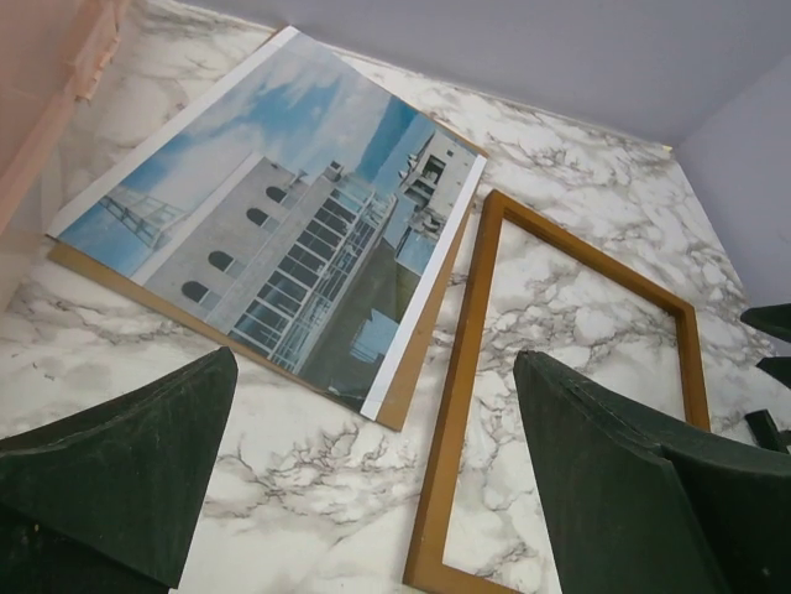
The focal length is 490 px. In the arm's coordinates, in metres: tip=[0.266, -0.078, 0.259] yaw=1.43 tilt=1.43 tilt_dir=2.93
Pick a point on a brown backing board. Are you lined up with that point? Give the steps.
Brown backing board: at (412, 371)
Spot straight below the gripper: (243, 493)
Offset right in the picture ≈ 0.132 m
Offset up in the picture ≈ 0.113 m
Picture right, in the arm's axes = (cos(yaw), sin(yaw)) = (cos(1.43), sin(1.43)) = (0.140, 0.990)
Picture up, in the arm's axes = (-sin(yaw), cos(yaw)) = (-0.990, 0.140)
Move = offset right * picture right + offset up * picture up = 0.132 * (0.140, 0.990) + 0.113 * (-0.990, 0.140) = (-0.093, 0.147) m
Target = tip + move = (0.266, -0.078) + (-0.093, 0.147) = (0.173, 0.069) m
Distance to move = sqrt((-0.093)^2 + 0.147^2) = 0.174 m
Lined up (within 0.02 m)? 0.174 >= 0.02, so no
